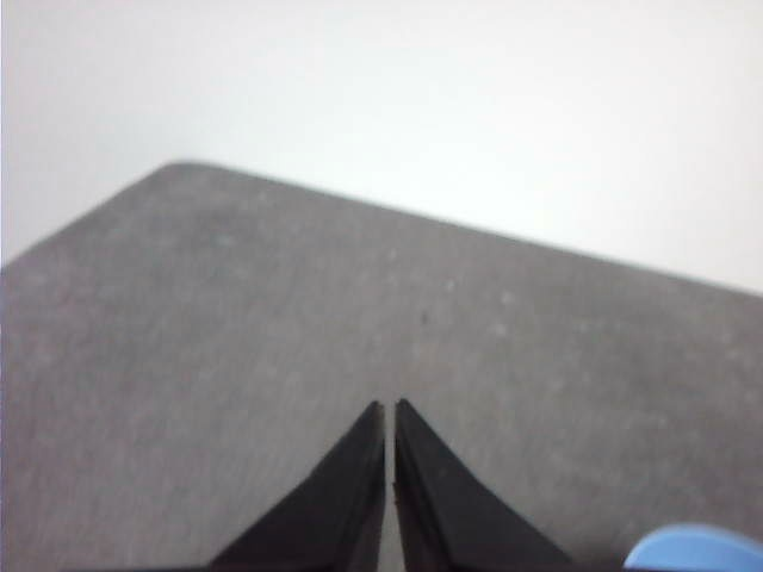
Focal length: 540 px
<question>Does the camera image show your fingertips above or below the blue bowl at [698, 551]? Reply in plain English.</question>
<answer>The fingertips appear above the blue bowl at [698, 551] in the camera image.</answer>
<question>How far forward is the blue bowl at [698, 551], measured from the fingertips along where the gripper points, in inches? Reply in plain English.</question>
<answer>Looking down the gripper's axis, the fingertips are behind the blue bowl at [698, 551] by 4.3 in.</answer>
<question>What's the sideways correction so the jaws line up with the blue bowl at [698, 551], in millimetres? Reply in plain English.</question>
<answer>The sideways correction needed to align the end effector with the blue bowl at [698, 551] is 157 mm right.</answer>
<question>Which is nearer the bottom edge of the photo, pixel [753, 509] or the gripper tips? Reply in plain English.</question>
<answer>Pixel [753, 509] is nearer the bottom of the photo than the gripper tips.</answer>
